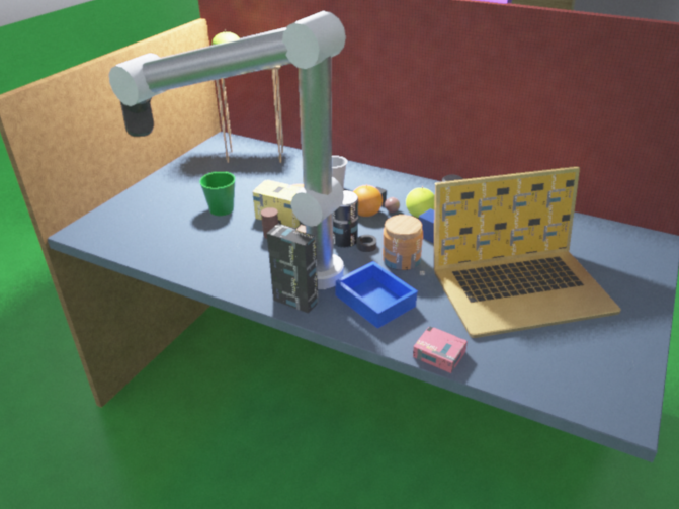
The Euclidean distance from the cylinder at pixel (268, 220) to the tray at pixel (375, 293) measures 0.34 m.
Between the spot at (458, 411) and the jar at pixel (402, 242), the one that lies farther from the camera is the spot at (458, 411).
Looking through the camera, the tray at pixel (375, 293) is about 1.33 m away.
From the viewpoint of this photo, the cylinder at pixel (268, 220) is 1.48 m away.
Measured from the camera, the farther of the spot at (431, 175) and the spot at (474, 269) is the spot at (431, 175).
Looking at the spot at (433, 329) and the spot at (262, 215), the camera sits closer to the spot at (433, 329).
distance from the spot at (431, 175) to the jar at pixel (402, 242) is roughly 0.46 m
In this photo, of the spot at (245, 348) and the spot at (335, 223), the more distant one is the spot at (245, 348).
